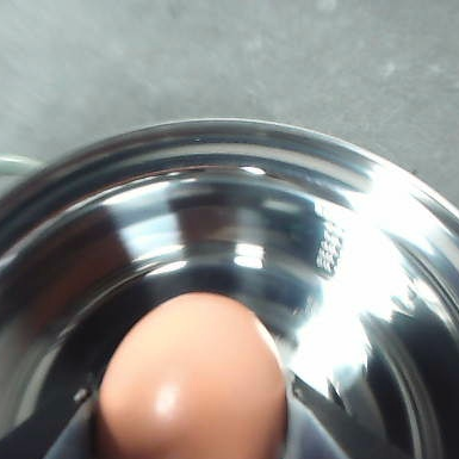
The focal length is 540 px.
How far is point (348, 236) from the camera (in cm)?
19.9
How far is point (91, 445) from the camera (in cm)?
11.6
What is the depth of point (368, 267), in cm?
20.3
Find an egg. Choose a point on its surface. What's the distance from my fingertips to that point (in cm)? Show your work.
Where the fingertips would meet: at (188, 388), depth ≈ 13.4 cm
Egg: at (192, 408), depth ≈ 10.4 cm
Ahead = object depth - fingertip depth = 10.4 - 13.4 = -3.0 cm
Right of the fingertips ≈ 0.1 cm
Down from the fingertips ≈ -0.2 cm
Distance = √(ahead² + right² + down²) = √((-3.0)² + 0.1² + (-0.2)²) = 3.0 cm
